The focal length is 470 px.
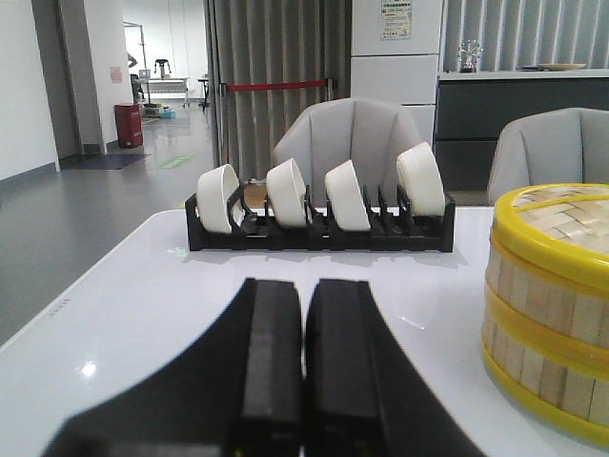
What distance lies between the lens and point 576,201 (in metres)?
0.397

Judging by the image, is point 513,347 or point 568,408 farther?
point 513,347

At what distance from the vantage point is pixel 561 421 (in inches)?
14.44

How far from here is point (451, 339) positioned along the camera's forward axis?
19.45 inches

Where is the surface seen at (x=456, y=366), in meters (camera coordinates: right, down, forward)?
(0.143, 0.130, 0.449)

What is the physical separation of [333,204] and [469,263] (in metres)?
0.213

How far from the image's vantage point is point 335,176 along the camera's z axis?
2.346 feet

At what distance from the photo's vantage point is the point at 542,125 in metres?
1.082

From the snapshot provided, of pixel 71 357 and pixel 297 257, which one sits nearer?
pixel 71 357

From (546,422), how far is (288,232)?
0.441m

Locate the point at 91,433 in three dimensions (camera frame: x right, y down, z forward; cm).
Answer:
(-2.8, 2.7, 6.3)

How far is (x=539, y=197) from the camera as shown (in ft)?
1.415

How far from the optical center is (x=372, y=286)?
23.83 inches

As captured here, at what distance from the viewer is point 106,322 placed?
537 mm

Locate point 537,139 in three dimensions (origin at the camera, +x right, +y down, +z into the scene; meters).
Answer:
(0.533, -0.203, 1.067)

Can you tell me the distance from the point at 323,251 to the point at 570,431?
1.362 ft

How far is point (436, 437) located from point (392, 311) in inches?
19.31

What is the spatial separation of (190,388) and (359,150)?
1559 millimetres

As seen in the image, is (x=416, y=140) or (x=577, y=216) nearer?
(x=577, y=216)

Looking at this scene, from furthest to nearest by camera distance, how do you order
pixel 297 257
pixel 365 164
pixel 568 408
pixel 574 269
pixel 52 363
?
pixel 365 164
pixel 297 257
pixel 52 363
pixel 568 408
pixel 574 269

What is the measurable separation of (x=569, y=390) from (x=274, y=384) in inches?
14.15

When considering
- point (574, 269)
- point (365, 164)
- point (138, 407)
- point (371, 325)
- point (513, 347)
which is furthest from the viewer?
point (365, 164)

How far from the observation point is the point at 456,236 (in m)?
0.776
